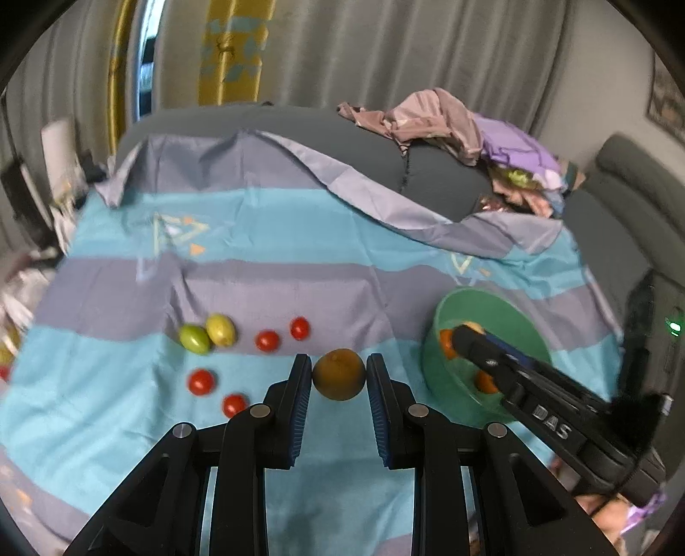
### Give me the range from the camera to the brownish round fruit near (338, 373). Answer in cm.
11.5 cm.

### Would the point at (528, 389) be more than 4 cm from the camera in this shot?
Yes.

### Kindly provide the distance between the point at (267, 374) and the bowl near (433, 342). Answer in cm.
19.7 cm.

